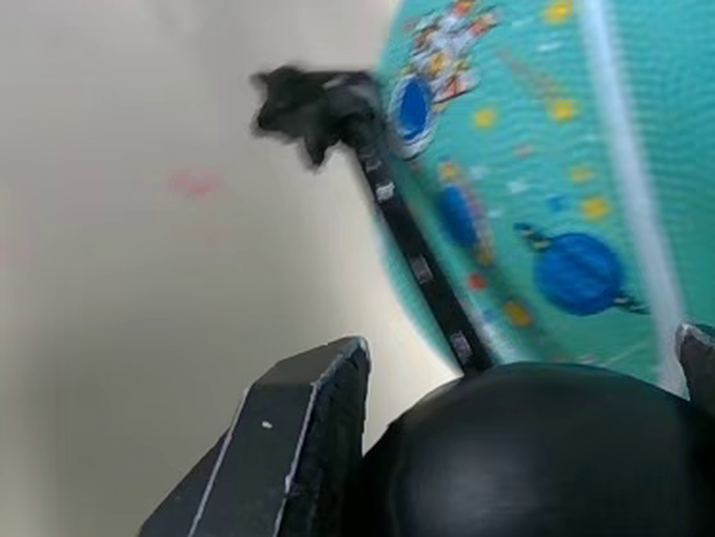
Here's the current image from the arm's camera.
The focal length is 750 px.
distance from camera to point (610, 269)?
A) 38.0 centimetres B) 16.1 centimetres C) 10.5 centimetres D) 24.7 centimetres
B
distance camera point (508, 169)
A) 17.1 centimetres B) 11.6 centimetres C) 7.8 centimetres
A
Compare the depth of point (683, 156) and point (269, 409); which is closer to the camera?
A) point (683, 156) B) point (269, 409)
B
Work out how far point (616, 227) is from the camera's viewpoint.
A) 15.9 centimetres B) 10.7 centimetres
A
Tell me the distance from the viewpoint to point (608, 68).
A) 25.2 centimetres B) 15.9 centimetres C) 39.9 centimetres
B
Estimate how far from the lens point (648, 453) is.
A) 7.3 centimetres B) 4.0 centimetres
A
